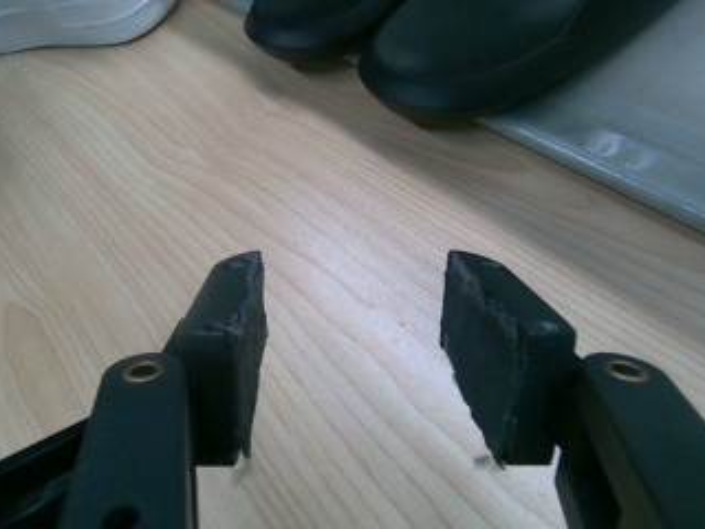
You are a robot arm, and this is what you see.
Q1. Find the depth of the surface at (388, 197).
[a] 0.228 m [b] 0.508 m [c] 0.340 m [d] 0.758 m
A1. [a] 0.228 m

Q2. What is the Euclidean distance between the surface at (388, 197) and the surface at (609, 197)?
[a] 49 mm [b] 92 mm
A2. [b] 92 mm

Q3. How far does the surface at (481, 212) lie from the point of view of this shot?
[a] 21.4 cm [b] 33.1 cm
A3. [a] 21.4 cm

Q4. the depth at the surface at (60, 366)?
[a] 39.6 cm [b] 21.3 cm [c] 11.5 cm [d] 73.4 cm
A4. [b] 21.3 cm

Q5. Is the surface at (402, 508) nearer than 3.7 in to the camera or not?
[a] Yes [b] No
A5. [b] No

